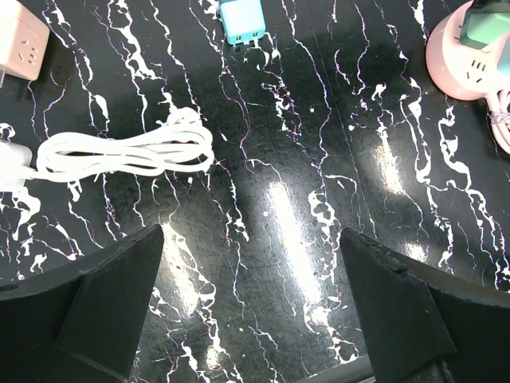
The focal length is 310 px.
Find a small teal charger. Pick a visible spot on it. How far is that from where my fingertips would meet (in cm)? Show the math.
Where the fingertips would meet: pixel (252, 234), depth ~ 14.9 cm
Small teal charger: pixel (242, 21), depth ~ 31.2 cm
Ahead = object depth - fingertip depth = 31.2 - 14.9 = 16.3 cm
Right of the fingertips ~ -1.2 cm
Down from the fingertips ~ -19.3 cm
Distance = sqrt(ahead**2 + right**2 + down**2) = sqrt(16.3**2 + (-1.2)**2 + (-19.3)**2) = 25.3 cm
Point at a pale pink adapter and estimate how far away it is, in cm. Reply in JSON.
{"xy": [20, 48], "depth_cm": 28.4}
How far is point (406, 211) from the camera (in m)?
0.36
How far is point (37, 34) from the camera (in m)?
0.30
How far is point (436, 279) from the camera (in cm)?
8.5
